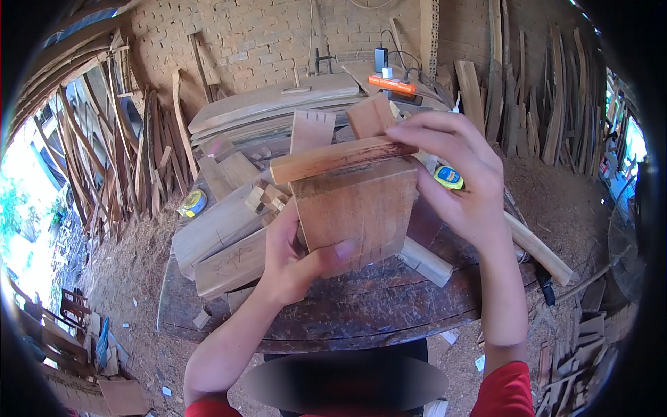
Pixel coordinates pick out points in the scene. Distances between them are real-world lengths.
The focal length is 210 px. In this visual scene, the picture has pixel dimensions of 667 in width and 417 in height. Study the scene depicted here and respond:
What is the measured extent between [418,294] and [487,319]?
0.126 metres

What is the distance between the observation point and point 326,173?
0.165m

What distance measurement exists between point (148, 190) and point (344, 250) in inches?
87.95

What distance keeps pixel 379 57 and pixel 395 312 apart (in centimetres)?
100.1

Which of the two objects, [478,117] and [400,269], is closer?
[400,269]

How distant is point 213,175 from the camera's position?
1.502ft

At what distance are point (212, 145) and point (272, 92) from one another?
417mm

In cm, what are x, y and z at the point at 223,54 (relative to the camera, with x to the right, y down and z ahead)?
(-96.3, -142.1, 139.7)

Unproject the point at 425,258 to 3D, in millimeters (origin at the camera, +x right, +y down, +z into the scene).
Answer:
(149, 75, 301)

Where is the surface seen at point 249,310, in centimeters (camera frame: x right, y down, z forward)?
(-9.1, 11.6, 21.3)

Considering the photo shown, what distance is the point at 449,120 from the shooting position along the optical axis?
5.33 inches

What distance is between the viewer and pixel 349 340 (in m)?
0.274

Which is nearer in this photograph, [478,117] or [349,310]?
[349,310]

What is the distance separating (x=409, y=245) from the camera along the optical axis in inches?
12.37

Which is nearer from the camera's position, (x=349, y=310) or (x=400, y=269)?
(x=349, y=310)

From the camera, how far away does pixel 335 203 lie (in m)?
0.157

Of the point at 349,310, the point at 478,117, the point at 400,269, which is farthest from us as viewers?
the point at 478,117

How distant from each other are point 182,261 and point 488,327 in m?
0.523

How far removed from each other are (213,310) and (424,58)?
7.560 ft

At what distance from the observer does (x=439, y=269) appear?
28.7 cm

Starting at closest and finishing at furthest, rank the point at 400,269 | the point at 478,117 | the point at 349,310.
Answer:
1. the point at 349,310
2. the point at 400,269
3. the point at 478,117

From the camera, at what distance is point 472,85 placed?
1.641 m

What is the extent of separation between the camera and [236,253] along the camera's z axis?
0.967 feet
